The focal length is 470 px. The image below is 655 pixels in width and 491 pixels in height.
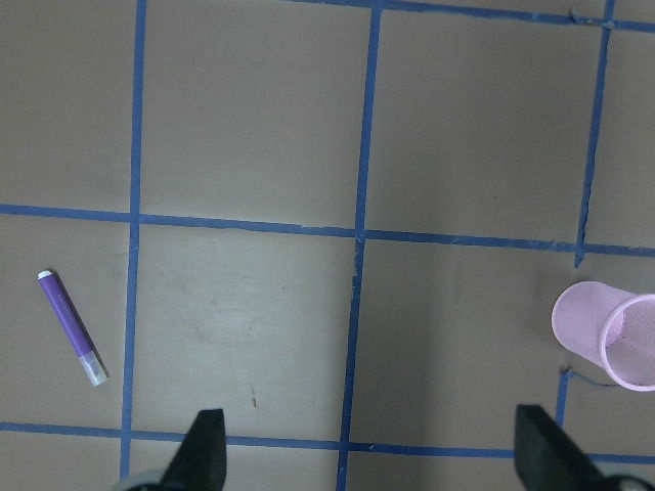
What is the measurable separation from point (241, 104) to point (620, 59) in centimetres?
40.4

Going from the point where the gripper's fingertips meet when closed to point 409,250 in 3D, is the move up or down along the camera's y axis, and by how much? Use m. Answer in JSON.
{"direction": "up", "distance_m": 0.054}

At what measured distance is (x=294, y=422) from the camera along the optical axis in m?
0.527

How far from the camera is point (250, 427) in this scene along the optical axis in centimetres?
52.6

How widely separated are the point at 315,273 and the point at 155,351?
194 millimetres

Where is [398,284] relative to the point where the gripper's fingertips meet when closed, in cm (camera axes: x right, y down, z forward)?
(6.2, -1.7, 35.6)

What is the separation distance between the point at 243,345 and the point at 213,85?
0.278 metres

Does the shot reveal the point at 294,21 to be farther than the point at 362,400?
No

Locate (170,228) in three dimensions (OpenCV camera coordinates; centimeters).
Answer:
(-17.0, -2.0, 50.5)

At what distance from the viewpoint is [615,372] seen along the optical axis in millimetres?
438

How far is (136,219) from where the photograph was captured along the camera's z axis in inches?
19.82

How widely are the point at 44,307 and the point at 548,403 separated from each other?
56.3 centimetres

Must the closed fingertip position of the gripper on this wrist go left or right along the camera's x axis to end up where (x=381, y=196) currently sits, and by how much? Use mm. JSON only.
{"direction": "right", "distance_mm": 42}

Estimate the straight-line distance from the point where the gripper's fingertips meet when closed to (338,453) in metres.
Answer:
0.410

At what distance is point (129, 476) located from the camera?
52.7cm

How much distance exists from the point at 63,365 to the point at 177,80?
33.0 cm

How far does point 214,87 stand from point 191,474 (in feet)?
1.468

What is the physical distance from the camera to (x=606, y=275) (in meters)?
0.521

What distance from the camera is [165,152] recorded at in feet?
1.633

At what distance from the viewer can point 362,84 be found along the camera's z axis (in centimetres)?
49.6

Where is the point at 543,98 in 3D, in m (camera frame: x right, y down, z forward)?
(0.226, -0.158, 0.503)

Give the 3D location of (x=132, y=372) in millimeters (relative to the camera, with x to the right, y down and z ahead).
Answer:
(-216, 137, 518)

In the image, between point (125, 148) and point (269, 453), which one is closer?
point (125, 148)

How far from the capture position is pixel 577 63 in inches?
19.70

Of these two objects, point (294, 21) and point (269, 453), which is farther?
point (269, 453)
